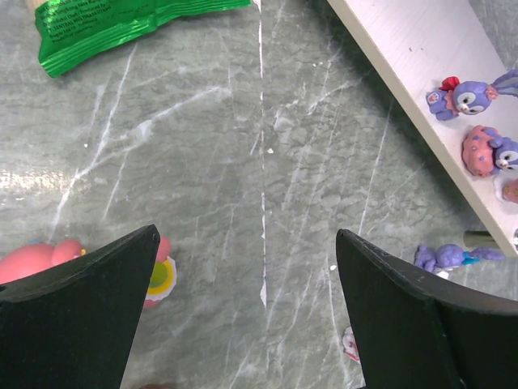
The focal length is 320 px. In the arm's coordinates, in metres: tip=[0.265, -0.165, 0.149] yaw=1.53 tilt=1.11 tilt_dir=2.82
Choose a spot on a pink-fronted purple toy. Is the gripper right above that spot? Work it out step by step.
Pink-fronted purple toy: at (490, 153)
Spot straight below the gripper: (172, 237)
Gap right in the picture: about 0.310 m
Gap up in the picture: about 0.095 m
Picture right, in the arm's axes = (cos(yaw), sin(yaw)) = (cos(1.53), sin(1.53)) = (0.041, 0.999)
Picture up, in the arm's axes = (-sin(yaw), cos(yaw)) = (-0.999, 0.041)
Move = gap right * picture right + gap up * picture up = 0.310 * (0.041, 0.999) + 0.095 * (-0.999, 0.041) = (-0.082, 0.314) m
Goal = tip + move = (0.265, -0.165) + (-0.082, 0.314) = (0.183, 0.149) m
Distance to move = sqrt((-0.082)^2 + 0.314^2) = 0.325 m
Lined up (within 0.02 m)? 0.325 >= 0.02, so no
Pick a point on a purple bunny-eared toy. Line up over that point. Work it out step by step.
Purple bunny-eared toy: at (448, 257)
Spot straight below the gripper: (172, 237)
Gap right in the picture: about 0.310 m
Gap up in the picture: about -0.017 m
Picture right, in the arm's axes = (cos(yaw), sin(yaw)) = (cos(1.53), sin(1.53)) = (0.041, 0.999)
Picture up, in the arm's axes = (-sin(yaw), cos(yaw)) = (-0.999, 0.041)
Move = gap right * picture right + gap up * picture up = 0.310 * (0.041, 0.999) + (-0.017) * (-0.999, 0.041) = (0.030, 0.309) m
Goal = tip + move = (0.265, -0.165) + (0.030, 0.309) = (0.295, 0.144) m
Distance to move = sqrt(0.030^2 + 0.309^2) = 0.310 m
Lined up already (within 0.02 m)? 0.310 >= 0.02, so no
